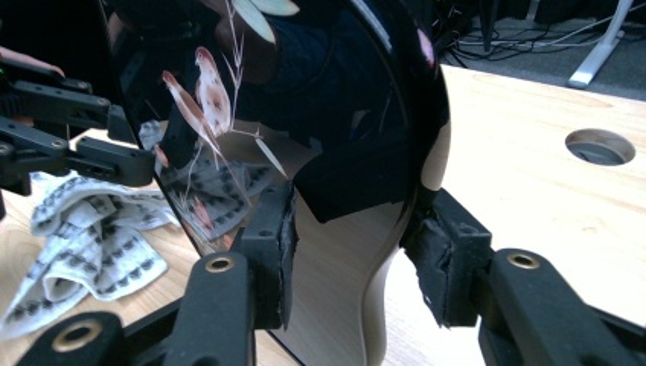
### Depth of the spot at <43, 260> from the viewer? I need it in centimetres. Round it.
26 cm

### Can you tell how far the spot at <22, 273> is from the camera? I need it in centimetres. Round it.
30 cm

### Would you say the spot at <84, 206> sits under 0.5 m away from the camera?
Yes

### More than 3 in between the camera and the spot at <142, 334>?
No

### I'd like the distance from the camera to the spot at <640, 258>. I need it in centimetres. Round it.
22 cm

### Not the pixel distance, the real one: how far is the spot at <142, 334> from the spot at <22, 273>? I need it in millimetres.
345 mm

